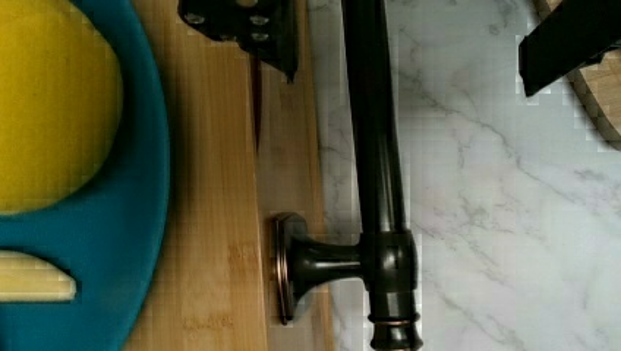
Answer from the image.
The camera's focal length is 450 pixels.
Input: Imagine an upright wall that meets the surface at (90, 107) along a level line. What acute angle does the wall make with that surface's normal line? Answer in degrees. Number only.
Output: 89
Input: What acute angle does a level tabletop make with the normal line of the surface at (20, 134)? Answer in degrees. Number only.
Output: 15
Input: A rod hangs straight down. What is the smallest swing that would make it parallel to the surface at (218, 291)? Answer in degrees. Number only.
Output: 88
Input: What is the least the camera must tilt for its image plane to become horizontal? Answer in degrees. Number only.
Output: 15
